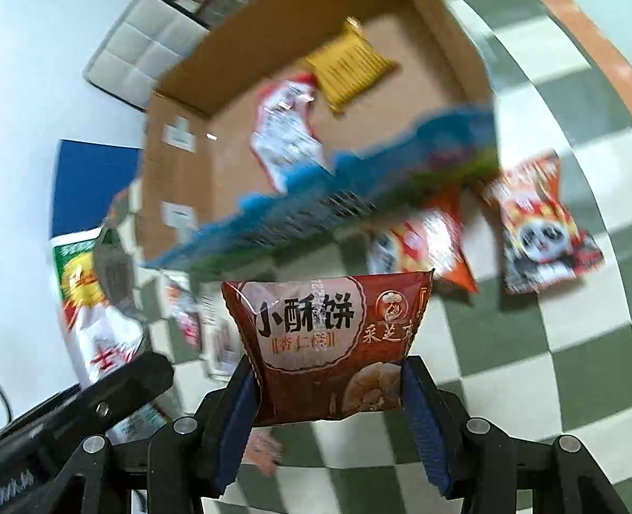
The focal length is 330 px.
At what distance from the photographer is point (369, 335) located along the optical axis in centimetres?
10.3

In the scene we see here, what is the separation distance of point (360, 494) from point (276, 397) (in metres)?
0.265

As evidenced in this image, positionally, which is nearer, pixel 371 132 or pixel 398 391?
pixel 398 391

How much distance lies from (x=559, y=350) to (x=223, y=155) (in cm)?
43.8

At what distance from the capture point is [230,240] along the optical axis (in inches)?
11.40

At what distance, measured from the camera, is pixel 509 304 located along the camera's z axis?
224mm

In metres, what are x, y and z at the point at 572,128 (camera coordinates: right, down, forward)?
(0.218, -0.117, 0.200)

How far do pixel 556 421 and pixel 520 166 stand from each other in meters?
0.214

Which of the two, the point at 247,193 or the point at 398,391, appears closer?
the point at 398,391

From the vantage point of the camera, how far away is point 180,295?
44.5 centimetres

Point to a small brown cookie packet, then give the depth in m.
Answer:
(326, 336), 0.101 m

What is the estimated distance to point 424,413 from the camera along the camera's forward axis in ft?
0.267

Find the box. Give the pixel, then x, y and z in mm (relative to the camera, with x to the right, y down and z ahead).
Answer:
(175, 168), at (-180, -115, 380)

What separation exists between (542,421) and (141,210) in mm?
445

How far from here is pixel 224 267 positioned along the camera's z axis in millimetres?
372

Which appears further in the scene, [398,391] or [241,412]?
[398,391]

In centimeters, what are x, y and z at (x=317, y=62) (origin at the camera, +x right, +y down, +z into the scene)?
(0.0, -21.4, 31.1)

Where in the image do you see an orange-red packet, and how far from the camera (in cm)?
(421, 242), 25.0 cm

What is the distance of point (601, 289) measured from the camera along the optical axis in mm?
182

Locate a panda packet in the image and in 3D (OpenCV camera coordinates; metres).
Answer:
(540,225), at (0.164, -0.026, 0.198)

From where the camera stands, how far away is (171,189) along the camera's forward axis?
1.206 ft
